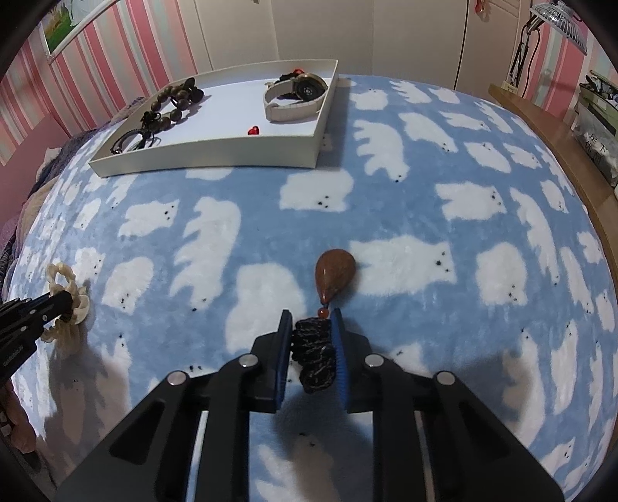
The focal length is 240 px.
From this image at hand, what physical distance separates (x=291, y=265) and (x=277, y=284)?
0.052ft

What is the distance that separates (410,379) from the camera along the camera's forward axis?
63mm

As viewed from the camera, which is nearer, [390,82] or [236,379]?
[236,379]

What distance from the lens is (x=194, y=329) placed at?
0.449 ft

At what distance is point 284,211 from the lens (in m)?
0.178

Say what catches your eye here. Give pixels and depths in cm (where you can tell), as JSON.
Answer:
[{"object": "brown teardrop pendant", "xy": [334, 276], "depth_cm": 13.9}, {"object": "wooden ledge", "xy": [549, 128]}, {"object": "small red charm", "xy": [254, 130]}]

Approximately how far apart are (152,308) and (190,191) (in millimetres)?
114

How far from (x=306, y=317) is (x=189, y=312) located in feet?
0.260

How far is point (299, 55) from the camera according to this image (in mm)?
759

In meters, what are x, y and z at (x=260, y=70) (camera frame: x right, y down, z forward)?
(-0.083, -0.309, 0.306)

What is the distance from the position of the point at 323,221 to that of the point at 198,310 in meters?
0.107

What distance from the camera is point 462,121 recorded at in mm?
234

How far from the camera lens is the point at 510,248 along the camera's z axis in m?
0.146

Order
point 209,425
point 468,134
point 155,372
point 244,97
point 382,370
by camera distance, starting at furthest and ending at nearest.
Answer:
point 244,97
point 468,134
point 155,372
point 382,370
point 209,425

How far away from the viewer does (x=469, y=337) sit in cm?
12.1

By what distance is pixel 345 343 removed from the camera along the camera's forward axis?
0.287 ft

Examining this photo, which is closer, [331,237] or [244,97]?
[331,237]

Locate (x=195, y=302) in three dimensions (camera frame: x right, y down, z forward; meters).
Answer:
(-0.077, 0.033, 0.146)
